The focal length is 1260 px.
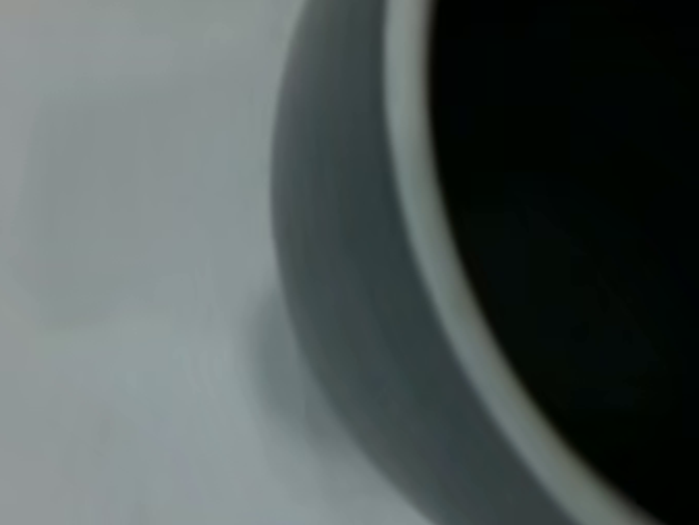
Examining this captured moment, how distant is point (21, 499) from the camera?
0.17 metres

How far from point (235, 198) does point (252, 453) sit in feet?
0.12

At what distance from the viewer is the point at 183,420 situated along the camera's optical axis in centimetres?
17.5

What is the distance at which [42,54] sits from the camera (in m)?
0.17

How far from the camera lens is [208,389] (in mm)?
176

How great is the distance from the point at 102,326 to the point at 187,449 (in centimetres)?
2.1

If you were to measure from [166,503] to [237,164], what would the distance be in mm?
49

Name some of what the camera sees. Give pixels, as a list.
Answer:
- cup [347,316]

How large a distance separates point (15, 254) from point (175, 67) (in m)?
0.03

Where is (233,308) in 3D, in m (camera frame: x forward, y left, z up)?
(0.177, 0.016, -0.006)

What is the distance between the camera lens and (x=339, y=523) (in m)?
0.18

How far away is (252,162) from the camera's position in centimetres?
17.8

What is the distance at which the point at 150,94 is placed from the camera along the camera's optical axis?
0.578 feet

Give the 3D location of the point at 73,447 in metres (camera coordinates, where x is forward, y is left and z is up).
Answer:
(0.173, 0.038, -0.026)

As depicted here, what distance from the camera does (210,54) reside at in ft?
0.58
